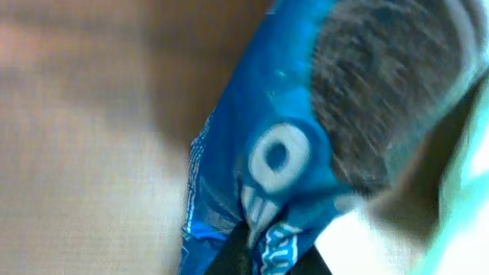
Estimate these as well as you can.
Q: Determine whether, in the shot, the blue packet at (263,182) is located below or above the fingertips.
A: above
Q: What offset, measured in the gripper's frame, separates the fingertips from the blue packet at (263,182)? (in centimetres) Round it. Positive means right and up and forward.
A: (+0, +2, +0)
